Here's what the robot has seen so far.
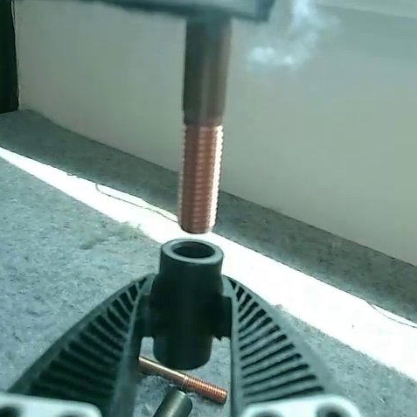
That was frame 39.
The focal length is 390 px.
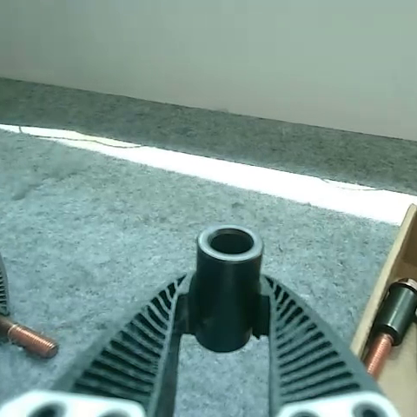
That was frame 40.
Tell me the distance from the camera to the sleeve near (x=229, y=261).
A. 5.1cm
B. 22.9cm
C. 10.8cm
C
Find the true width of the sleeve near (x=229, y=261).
1.9cm
